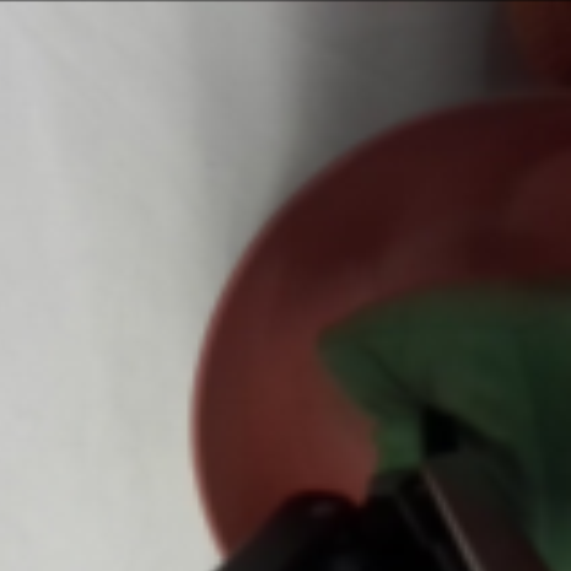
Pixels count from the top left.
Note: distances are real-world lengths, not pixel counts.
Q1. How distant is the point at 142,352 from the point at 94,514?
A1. ~6.6 centimetres

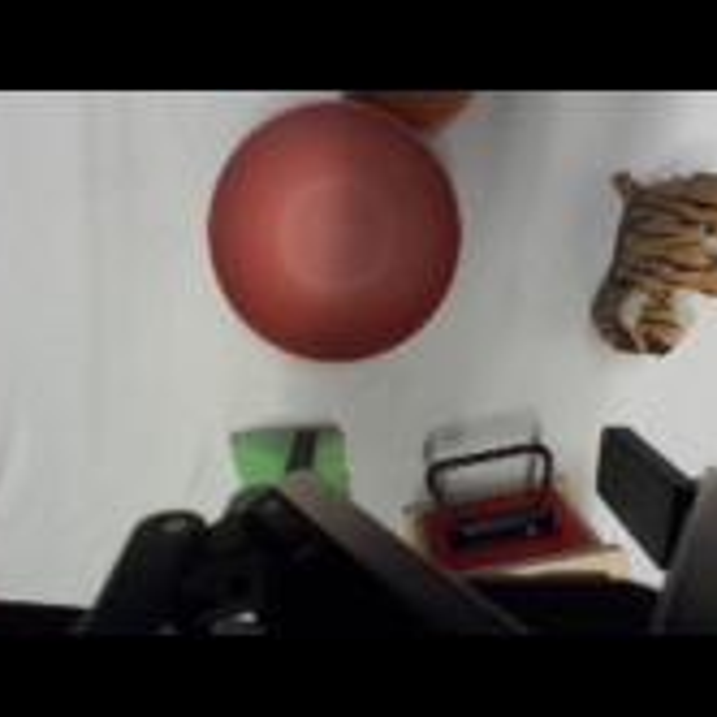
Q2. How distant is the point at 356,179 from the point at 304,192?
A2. ~4.1 centimetres

